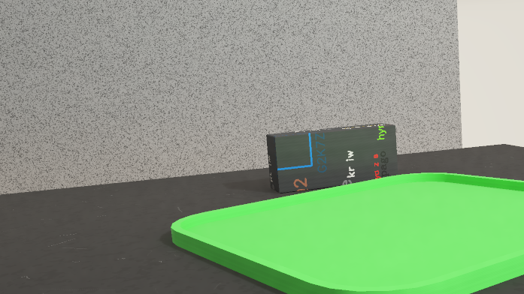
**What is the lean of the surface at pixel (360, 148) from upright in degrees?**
0

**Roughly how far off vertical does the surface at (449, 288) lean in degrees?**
0

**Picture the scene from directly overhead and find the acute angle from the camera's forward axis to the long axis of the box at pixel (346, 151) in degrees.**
78

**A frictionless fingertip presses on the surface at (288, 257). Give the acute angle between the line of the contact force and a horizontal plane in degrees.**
90

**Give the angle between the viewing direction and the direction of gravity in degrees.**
84

